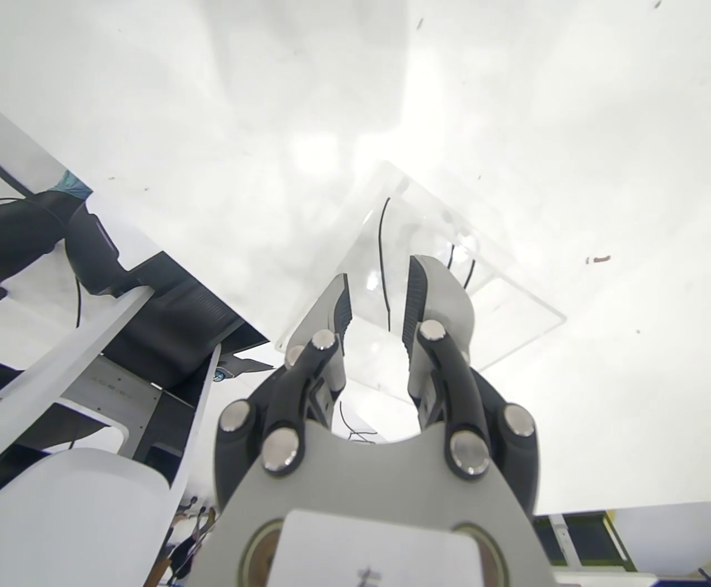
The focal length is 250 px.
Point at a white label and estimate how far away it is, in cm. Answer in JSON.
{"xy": [322, 549], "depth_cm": 4.5}
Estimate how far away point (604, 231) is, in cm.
12.6
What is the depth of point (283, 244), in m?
0.135
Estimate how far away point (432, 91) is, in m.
0.095
